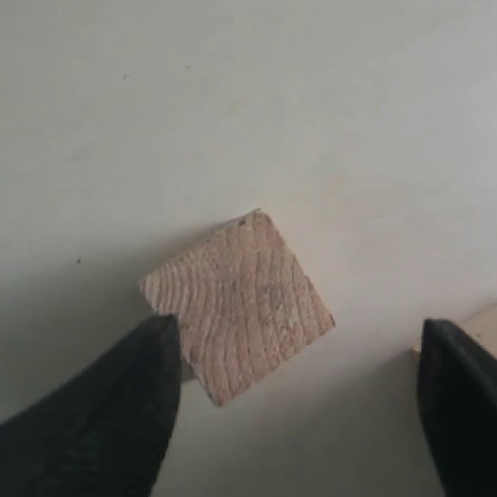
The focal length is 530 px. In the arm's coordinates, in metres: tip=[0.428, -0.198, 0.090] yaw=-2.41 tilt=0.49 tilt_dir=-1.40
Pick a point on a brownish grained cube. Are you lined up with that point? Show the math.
Brownish grained cube: pixel (244, 301)
Going straight down, the gripper lands at: (257, 320)
Gap right in the image: about -0.004 m
Gap up in the image: about 0.006 m
Image right, in the arm's axes = (cos(yaw), sin(yaw)) = (cos(-2.41), sin(-2.41)) = (-0.744, -0.668)
Image up, in the arm's axes = (-sin(yaw), cos(yaw)) = (0.668, -0.744)
Move = gap right * image right + gap up * image up = -0.004 * (-0.744, -0.668) + 0.006 * (0.668, -0.744) = (0.007, -0.002) m
Target = tip + move = (0.428, -0.198) + (0.007, -0.002) = (0.435, -0.200) m
Length of the move = sqrt(0.007^2 + (-0.002)^2) = 0.007 m
Lined up (within 0.02 m)? 0.007 < 0.02, so yes
